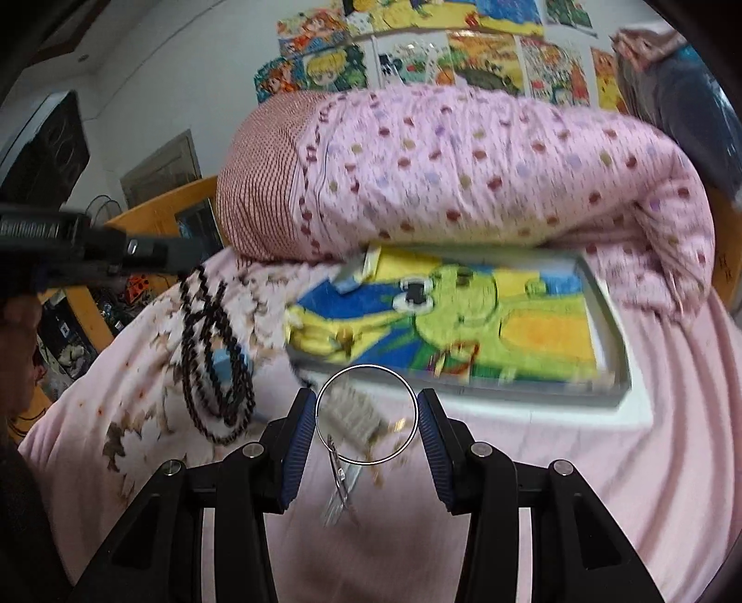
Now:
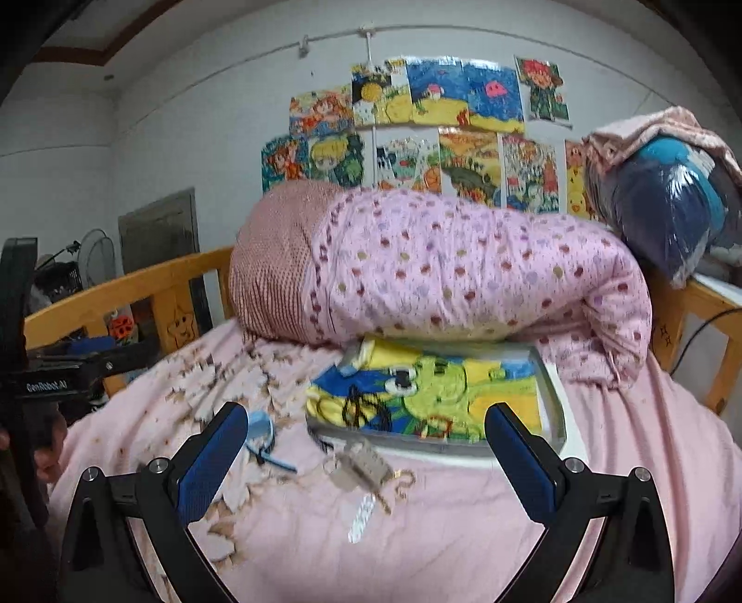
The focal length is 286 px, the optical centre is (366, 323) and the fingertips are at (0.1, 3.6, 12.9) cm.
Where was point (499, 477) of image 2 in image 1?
[541, 433]
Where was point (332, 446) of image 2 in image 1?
[315, 387]
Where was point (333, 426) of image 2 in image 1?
[319, 359]
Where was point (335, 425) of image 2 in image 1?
[322, 357]
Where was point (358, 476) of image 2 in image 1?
[338, 431]
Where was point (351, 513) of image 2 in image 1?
[327, 485]
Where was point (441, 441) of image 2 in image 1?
[460, 381]
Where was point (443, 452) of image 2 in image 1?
[464, 394]
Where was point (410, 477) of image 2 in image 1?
[414, 431]
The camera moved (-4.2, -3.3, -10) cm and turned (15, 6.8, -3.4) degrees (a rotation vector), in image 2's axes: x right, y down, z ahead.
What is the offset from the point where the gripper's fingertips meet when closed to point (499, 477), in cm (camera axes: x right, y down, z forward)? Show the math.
In image 1: (541, 433)
Lens distortion: too large to triangulate
Estimated depth ≈ 27.3 cm
Right of the camera ≈ 15.6 cm
Down from the camera ≈ 18.0 cm
Offset = (right, down, depth) − fingertips = (15.6, 18.0, 27.3) − (0.1, 3.6, 12.9) = (15.5, 14.4, 14.4) cm
If I closed now, would that point be between the fingertips? no
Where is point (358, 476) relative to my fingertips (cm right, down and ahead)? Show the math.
In image 1: (338, 431)
Lens distortion: large, but it mostly cancels out here
With the camera's turn undone = (338, 431) rotated by (-15, -6.8, 3.4) degrees = (286, 529)
Parallax in x = 286 − 358 = -72 px
Pixels from centre = 286 − 366 = -80 px
Depth = (focal length × move right − pixels from centre × move ahead) ÷ parallax = (286 × (-4.2) − (-80) × (-10)) ÷ (-72) = (-1201.2 − 800) ÷ (-72) = -2001.2 ÷ (-72) = 27.8 cm
Right of the camera ≈ -0.9 cm
Down from the camera ≈ 16.6 cm
Offset = (right, down, depth) − fingertips = (-0.9, 16.6, 27.8) − (0.1, 3.6, 12.9) = (-1.0, 13.0, 14.9) cm
If I closed now, would that point be between the fingertips? no
